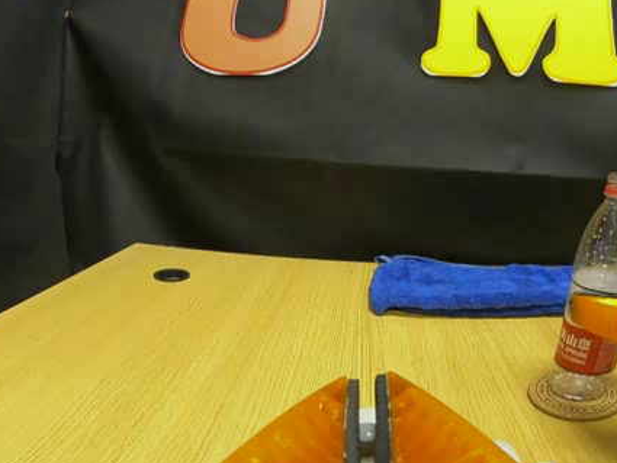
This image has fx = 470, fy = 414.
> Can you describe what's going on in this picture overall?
A pale wooden table stands in front of a black backdrop with large colourful letter-like shapes on it. A folded blue towel lies near the back of the table, and a clear plastic bottle with a red label sits on a round coaster at the right. The orange and black tips of a gripper poke into the bottom of the view.
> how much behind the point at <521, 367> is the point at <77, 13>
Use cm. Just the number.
35.8
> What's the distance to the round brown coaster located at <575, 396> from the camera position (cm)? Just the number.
32.0
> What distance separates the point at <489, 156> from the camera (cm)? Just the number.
65.6
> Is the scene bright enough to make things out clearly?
Yes, the table is evenly lit and the objects are easy to make out, though the picture is a bit soft.
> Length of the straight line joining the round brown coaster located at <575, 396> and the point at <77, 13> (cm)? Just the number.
104.8
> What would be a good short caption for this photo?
Gripper facing a towel and a bottle
